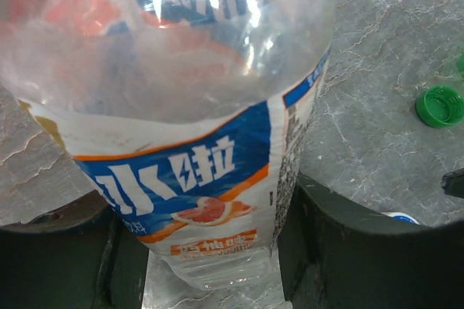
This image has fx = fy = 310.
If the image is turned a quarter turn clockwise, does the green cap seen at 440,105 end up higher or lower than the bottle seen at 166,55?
lower
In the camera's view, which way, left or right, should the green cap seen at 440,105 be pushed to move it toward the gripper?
left
